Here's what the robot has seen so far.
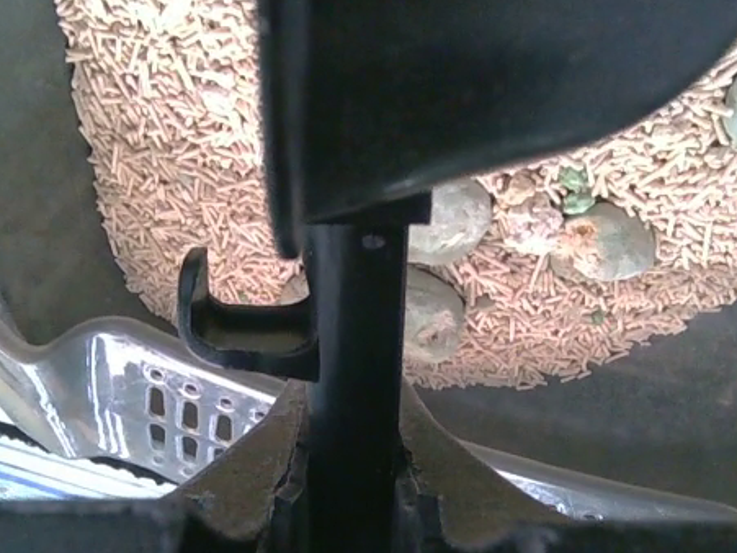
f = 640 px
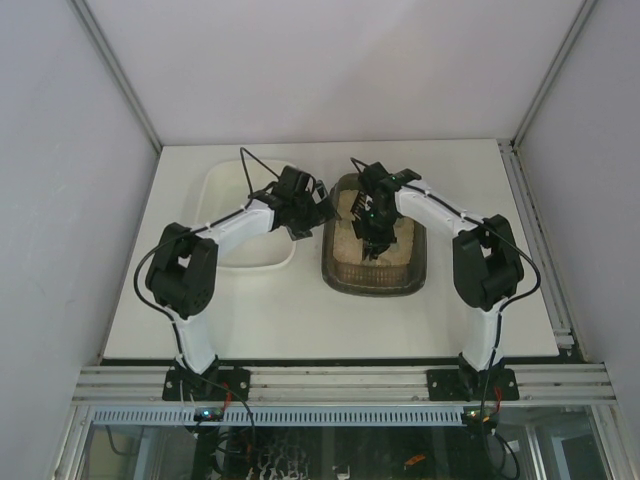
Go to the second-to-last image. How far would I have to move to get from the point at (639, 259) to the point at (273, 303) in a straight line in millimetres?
111 millimeters

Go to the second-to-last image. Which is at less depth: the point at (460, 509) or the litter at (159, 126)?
The point at (460, 509)

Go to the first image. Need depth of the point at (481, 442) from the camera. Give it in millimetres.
233 millimeters

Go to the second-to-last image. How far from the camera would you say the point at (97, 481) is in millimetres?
405 millimeters

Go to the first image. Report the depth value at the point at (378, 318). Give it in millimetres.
77 millimeters

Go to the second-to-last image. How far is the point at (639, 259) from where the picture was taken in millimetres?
166 millimeters

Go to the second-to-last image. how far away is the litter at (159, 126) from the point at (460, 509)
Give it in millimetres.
133 millimeters

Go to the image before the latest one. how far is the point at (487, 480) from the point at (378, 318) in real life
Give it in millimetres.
33 millimeters

